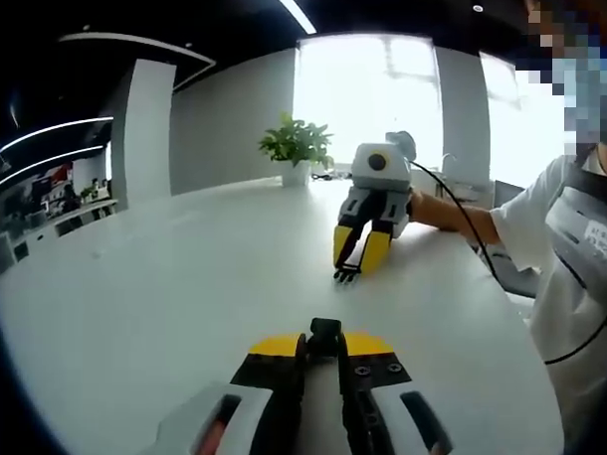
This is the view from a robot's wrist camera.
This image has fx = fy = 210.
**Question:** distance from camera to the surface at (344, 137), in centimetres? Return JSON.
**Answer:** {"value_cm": 230.2}

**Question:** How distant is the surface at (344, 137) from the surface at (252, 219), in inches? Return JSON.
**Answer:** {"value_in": 87.2}

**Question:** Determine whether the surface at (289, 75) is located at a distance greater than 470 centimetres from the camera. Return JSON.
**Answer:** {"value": false}

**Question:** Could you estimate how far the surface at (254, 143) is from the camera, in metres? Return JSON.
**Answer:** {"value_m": 2.605}

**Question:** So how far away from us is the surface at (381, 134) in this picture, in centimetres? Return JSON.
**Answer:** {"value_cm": 213.6}

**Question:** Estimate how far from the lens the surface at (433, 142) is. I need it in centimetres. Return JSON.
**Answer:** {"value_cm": 193.0}

